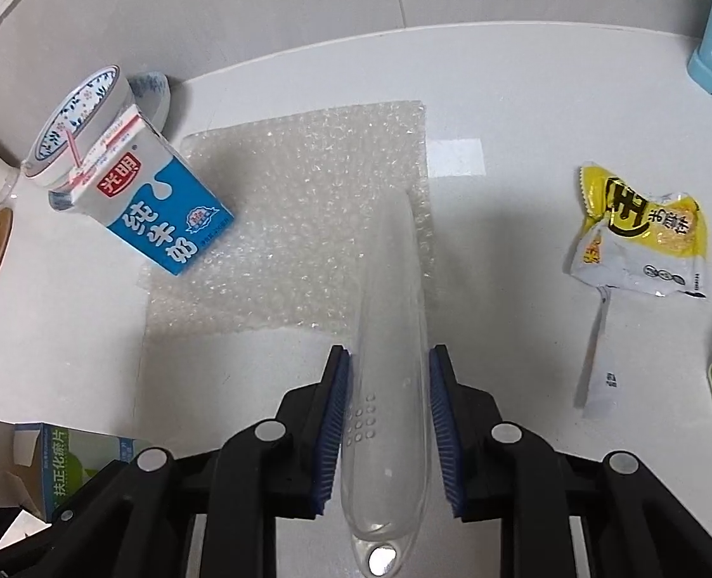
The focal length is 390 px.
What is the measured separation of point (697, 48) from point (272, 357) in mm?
453

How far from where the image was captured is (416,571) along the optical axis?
0.170m

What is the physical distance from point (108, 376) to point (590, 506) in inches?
13.00

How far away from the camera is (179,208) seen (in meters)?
0.238

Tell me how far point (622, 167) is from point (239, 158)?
11.77 inches

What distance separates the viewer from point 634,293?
187mm

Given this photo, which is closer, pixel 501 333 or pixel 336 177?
pixel 501 333

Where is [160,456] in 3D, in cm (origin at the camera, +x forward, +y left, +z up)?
(6.9, 4.1, -3.5)

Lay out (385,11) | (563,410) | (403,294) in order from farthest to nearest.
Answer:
(385,11) → (563,410) → (403,294)

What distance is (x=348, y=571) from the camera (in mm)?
179

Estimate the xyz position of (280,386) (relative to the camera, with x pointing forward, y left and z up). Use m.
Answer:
(0.230, 0.046, -0.059)

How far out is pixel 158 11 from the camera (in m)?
0.295

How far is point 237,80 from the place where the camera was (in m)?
0.363

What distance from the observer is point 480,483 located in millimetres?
66

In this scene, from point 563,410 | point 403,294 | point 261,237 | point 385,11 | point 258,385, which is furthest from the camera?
point 385,11

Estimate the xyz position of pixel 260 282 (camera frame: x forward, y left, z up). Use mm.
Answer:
(258, 64, 4)

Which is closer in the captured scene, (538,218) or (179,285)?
(538,218)

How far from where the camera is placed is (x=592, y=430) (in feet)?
0.561

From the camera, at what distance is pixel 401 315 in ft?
0.464

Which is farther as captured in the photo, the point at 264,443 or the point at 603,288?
the point at 603,288

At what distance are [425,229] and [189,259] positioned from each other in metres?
0.172

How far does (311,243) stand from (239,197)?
79 mm

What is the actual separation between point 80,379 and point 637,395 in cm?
41.7
